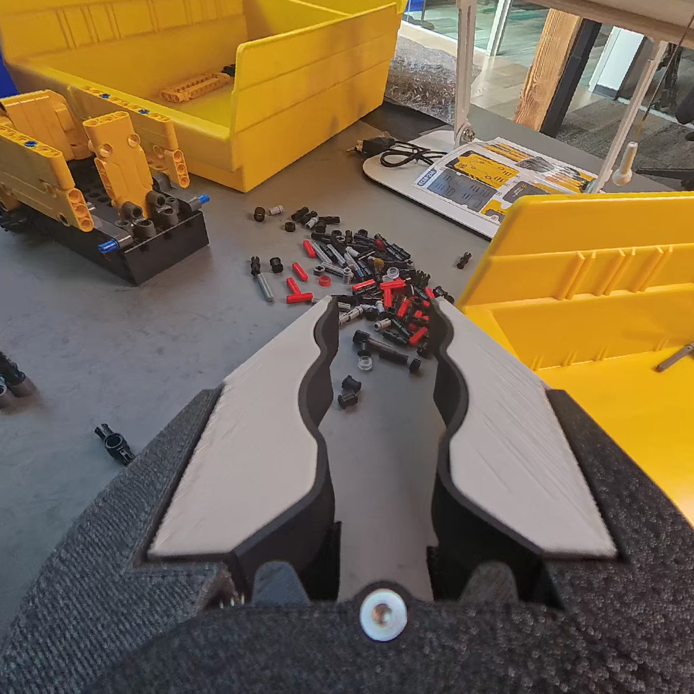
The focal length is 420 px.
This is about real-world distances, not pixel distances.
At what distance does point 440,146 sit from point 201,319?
316 millimetres

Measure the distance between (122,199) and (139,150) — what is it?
28mm

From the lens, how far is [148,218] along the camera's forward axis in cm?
26.3

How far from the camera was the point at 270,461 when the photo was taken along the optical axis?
0.257 ft

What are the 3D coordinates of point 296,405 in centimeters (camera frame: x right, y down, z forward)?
(-1.0, 1.2, 9.1)

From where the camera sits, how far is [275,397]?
93 mm

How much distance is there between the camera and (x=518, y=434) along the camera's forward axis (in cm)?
7.9

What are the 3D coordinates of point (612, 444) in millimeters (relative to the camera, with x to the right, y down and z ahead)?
(51, 19, 76)

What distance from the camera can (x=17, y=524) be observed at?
170 millimetres

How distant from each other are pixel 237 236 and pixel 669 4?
0.916ft

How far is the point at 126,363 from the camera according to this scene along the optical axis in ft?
0.731

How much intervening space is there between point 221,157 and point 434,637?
0.321 meters

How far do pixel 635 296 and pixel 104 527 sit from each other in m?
0.239

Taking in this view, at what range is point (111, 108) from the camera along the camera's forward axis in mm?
262

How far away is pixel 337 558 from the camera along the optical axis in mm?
164

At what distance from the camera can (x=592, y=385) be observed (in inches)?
8.88

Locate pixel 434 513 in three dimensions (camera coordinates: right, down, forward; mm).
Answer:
(18, 33, 81)
